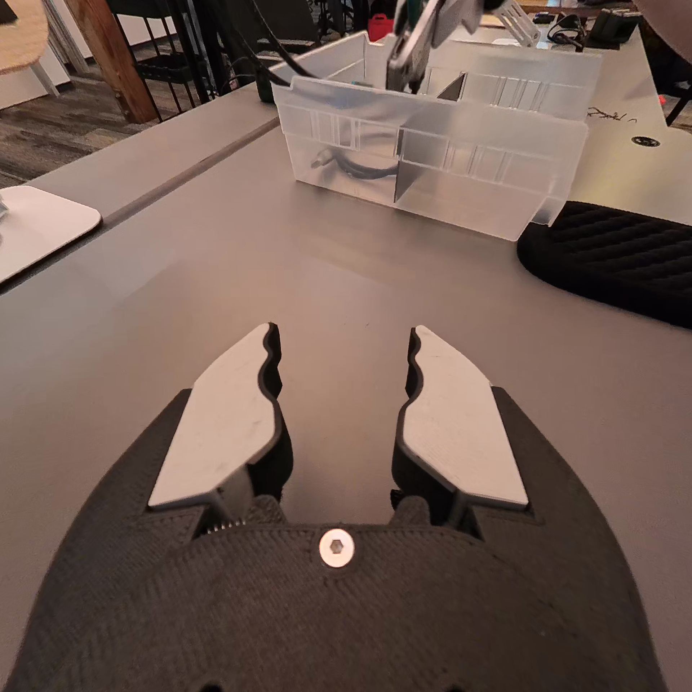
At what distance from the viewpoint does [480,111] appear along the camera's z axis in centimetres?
21.7

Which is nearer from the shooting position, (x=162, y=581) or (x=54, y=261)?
(x=162, y=581)

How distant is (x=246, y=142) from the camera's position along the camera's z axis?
427 mm

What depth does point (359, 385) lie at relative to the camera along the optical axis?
0.650ft

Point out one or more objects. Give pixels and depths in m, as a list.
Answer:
- worktop (224, 280): 0.258 m

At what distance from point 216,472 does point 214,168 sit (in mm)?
432

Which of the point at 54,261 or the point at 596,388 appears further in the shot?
the point at 54,261

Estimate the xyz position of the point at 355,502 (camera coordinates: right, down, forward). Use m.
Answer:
(0.005, 0.085, 0.158)

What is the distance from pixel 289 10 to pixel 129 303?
3.501ft

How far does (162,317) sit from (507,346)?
0.885 feet

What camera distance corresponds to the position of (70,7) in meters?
1.816

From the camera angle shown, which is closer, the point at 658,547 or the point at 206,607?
the point at 206,607

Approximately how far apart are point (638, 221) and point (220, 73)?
2661mm

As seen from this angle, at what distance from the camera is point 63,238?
28.7 centimetres

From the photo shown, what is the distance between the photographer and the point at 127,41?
1758 millimetres

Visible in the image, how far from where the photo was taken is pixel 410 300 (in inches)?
9.60

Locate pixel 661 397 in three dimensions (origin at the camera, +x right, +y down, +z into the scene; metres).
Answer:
(0.210, 0.034, 0.193)

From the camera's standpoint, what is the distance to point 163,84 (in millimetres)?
2824
